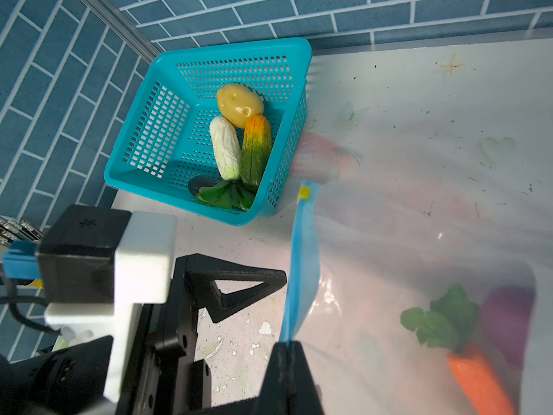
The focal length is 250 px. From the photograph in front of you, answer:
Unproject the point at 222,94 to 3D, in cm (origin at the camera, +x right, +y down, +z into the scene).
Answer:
(-9.2, -18.1, 43.3)

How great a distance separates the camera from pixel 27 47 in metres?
0.497

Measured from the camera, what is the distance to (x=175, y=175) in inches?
21.33

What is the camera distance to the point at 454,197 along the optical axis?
0.310 metres

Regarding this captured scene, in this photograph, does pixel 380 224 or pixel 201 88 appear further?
pixel 201 88

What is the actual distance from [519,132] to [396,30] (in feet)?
0.792

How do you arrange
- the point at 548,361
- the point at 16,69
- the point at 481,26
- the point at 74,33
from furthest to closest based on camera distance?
the point at 74,33, the point at 16,69, the point at 481,26, the point at 548,361

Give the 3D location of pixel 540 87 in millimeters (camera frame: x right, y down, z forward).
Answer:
(334, -143, 304)

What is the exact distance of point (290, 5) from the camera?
1.432ft

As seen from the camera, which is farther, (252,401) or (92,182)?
(92,182)

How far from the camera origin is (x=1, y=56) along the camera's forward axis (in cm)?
47.1

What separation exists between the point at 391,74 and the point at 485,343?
1.210 ft

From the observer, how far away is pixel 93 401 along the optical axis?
0.128 meters

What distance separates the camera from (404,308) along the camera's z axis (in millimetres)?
299

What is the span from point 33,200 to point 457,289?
2.538ft

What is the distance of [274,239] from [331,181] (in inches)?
4.99

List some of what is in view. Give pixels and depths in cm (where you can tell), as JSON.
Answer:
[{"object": "yellow potato", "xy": [239, 103], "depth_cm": 41.9}, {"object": "light blue zipper", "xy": [301, 258]}]

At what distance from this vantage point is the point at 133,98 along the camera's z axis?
0.674 m
